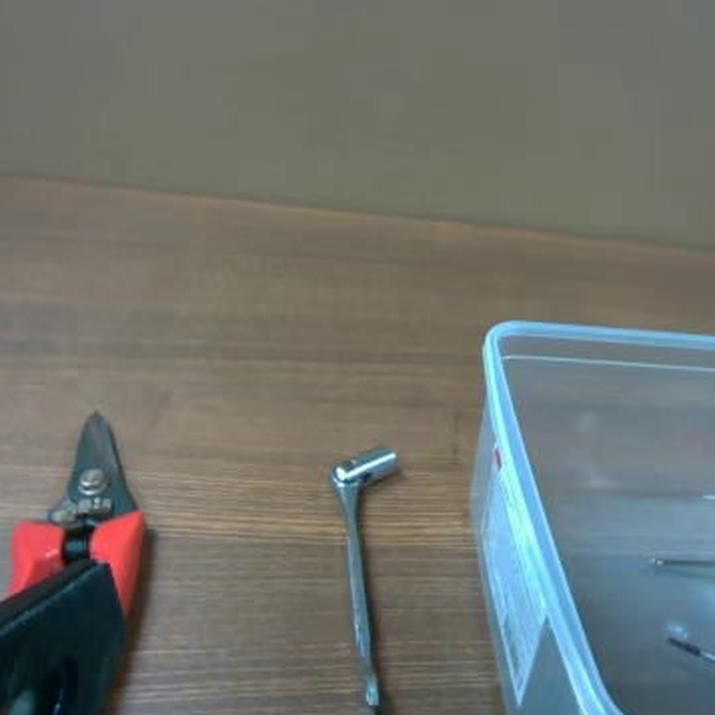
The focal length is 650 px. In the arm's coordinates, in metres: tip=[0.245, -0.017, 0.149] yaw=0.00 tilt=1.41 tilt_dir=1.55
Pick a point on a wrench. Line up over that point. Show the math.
Wrench: pixel (375, 463)
Going straight down, the gripper lands: below the image
Gap right in the image ~ -0.005 m
Gap up in the image ~ 0.180 m
Image right, in the arm's axes = (cos(yaw), sin(yaw)) = (cos(0.00), sin(0.00)) = (1.000, 0.000)
Image up, in the arm's axes = (-sin(yaw), cos(yaw)) = (0.000, 1.000)
Move = gap right * image right + gap up * image up = -0.005 * (1.000, 0.000) + 0.180 * (0.000, 1.000) = (-0.005, 0.180) m
Target = tip + move = (0.245, -0.017) + (-0.005, 0.180) = (0.240, 0.163) m
Length of the move = sqrt((-0.005)**2 + 0.180**2) = 0.180 m
Already lined up (within 0.02 m)? 0.180 >= 0.02, so no
